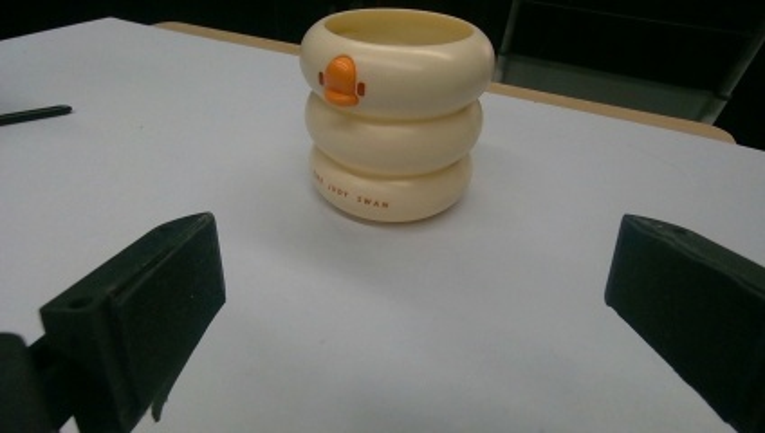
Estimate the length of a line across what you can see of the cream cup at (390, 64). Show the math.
Physical size ≈ 9.6 cm
Edge pixels: (300, 64), (493, 64)
Size in the image = 493 − 300 = 193 px
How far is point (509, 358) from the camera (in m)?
0.166
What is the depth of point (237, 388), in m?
0.152
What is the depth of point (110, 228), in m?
0.221
